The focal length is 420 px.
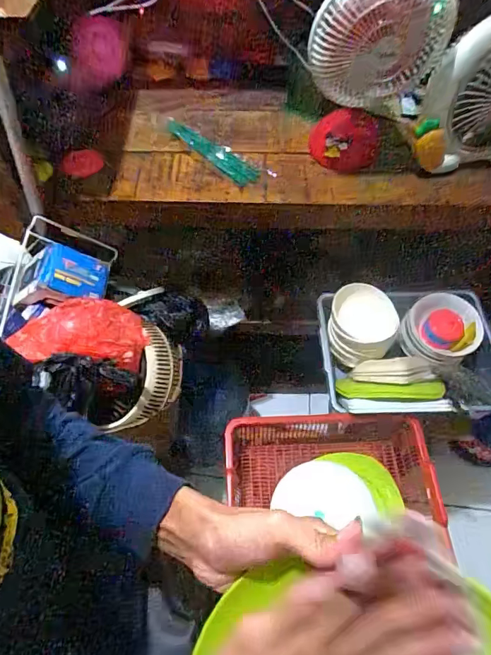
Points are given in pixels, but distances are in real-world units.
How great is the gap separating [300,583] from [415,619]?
0.070 meters

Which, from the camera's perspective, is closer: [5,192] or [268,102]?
[5,192]

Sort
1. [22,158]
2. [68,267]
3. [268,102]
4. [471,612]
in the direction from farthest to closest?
[268,102], [68,267], [22,158], [471,612]

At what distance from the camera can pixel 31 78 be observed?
2.053 ft

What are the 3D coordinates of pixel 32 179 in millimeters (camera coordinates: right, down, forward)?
(-390, -270, 777)

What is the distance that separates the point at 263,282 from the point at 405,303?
1.163ft

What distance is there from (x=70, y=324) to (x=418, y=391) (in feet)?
2.211

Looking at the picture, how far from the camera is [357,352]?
3.149 feet

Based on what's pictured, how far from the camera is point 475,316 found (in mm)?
943

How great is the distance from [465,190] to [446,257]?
188mm

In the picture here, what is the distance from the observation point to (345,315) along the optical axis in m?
0.954

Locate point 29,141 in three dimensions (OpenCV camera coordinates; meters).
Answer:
(-0.371, -0.319, 0.731)

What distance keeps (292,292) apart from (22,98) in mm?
658

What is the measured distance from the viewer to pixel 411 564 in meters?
0.243

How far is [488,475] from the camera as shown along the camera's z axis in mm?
1448

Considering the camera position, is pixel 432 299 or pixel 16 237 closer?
pixel 16 237

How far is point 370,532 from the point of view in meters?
0.248

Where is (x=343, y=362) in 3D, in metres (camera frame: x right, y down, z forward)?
(0.231, 0.083, 0.998)

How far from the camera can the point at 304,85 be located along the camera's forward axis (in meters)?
0.771

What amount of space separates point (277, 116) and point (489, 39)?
1.284 feet

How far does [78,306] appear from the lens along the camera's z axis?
2.596ft

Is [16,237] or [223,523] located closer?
[223,523]

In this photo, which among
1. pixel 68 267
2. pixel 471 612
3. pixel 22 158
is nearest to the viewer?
pixel 471 612
